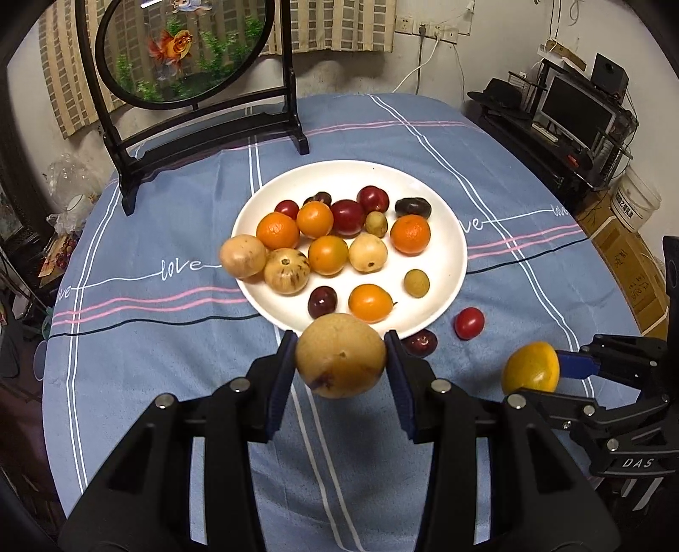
Measured in 3D, the distance from point [296, 264] to point [138, 319] is 19.6 centimetres.
The camera's distance to point [281, 257] comes out to 24.3 centimetres.
Point [296, 264] is at a depth of 24.0 centimetres.
